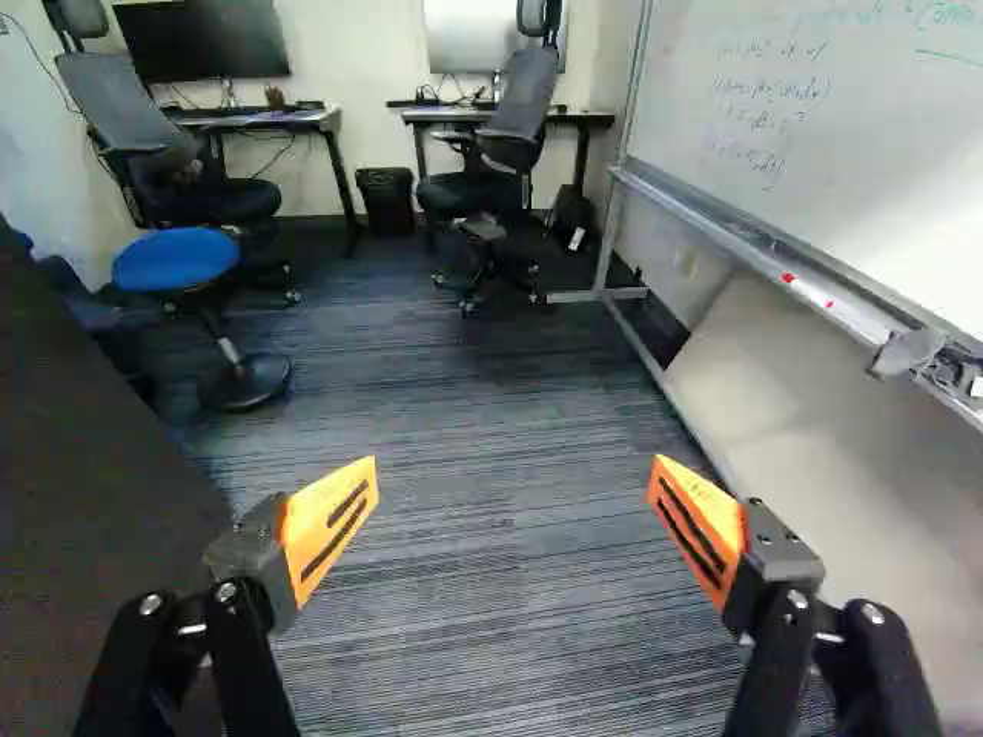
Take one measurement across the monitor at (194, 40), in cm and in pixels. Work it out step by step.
Real size ~ 82.4 cm
Endpoints: (126, 44), (281, 36)
Size in pixels = sqrt((281 - 126)**2 + (44 - 36)**2) = 155 px
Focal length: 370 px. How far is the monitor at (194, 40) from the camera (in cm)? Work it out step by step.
Distance = focal length * real size / size in pixels = 370 * 82.4 / 155 = 196.7 cm
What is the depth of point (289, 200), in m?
2.615
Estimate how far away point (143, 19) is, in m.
1.779
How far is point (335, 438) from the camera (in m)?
1.267
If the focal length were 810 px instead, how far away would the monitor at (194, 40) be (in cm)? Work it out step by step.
Distance = focal length * real size / size in pixels = 810 * 82.4 / 155 = 430.6 cm
